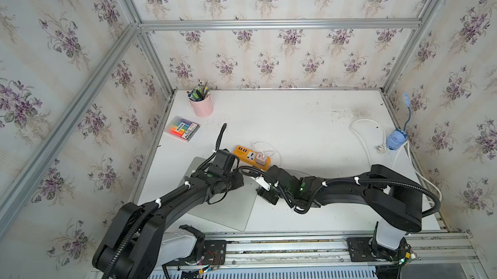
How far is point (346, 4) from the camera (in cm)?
93.9
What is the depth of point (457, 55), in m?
0.82
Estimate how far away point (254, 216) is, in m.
0.82
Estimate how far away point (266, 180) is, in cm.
66.6
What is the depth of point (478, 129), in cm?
74.2
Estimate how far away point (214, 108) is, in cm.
114.5
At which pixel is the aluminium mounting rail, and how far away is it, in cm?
(442, 246), 76.7 cm
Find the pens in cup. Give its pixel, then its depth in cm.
(198, 95), 102.2 cm
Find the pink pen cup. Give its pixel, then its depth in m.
(204, 108), 1.062 m
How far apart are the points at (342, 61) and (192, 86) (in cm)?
79.8
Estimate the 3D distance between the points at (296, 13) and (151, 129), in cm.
84.6
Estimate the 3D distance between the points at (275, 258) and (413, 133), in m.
0.81
